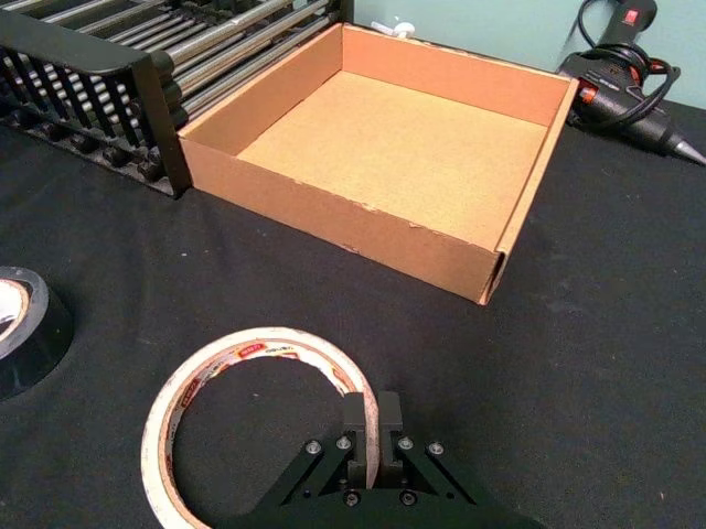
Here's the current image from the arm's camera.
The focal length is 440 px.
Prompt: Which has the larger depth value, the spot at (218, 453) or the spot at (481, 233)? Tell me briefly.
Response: The spot at (481, 233) is the farther one.

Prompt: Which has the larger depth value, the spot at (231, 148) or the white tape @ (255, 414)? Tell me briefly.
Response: The spot at (231, 148) is the farther one.

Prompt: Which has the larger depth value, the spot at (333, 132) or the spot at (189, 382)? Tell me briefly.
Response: The spot at (333, 132) is the farther one.

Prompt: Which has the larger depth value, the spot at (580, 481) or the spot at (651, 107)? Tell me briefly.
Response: The spot at (651, 107) is the farther one.

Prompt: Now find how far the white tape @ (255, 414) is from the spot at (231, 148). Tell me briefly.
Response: I get 19.0 cm.

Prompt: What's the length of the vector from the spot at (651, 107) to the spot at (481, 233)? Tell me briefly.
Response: Just about 16.7 cm.

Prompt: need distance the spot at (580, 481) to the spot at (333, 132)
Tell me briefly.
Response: I get 26.7 cm.

